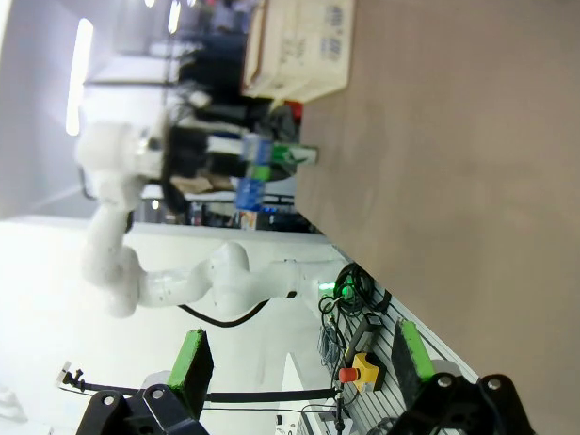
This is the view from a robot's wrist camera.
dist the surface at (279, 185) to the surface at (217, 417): 144 centimeters
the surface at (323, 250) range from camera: 209 centimeters
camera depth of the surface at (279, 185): 179 centimeters
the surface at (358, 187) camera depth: 67 centimeters
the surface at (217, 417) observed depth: 186 centimeters
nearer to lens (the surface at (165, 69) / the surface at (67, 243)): The surface at (67, 243)
